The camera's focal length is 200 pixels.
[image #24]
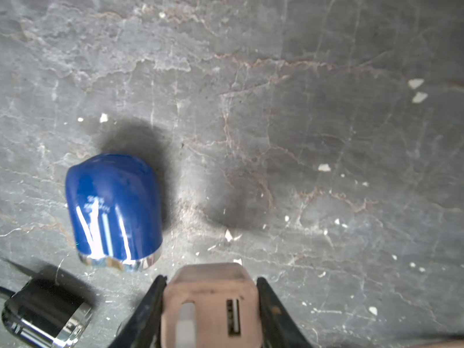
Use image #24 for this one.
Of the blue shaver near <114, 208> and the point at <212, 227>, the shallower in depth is the blue shaver near <114, 208>.
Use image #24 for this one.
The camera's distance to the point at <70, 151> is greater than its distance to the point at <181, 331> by 6 centimeters.
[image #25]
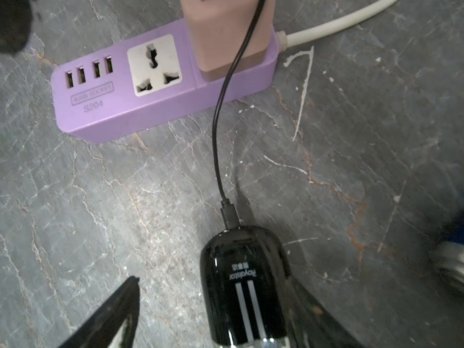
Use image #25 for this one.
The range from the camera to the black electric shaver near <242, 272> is 11 centimeters.
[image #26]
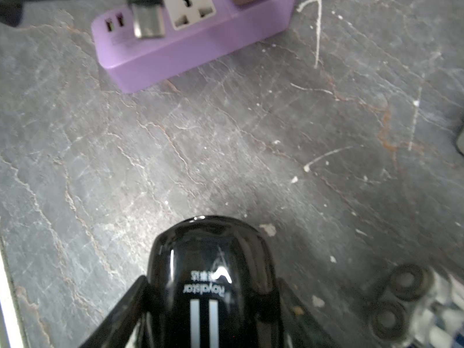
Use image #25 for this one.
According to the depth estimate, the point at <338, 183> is 15 centimeters from the camera.
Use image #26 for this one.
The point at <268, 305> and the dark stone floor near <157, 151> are 13 centimeters apart.
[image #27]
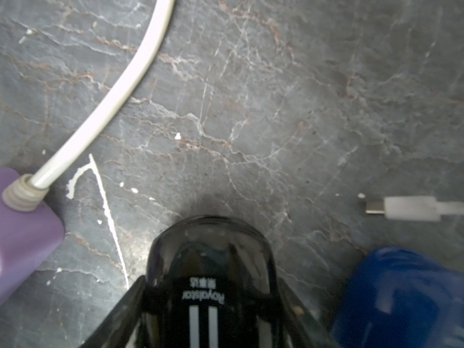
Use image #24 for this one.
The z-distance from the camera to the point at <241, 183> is 13 centimeters.
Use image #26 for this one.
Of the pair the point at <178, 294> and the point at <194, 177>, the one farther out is the point at <194, 177>.
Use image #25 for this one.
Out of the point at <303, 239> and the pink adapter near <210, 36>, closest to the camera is the pink adapter near <210, 36>.
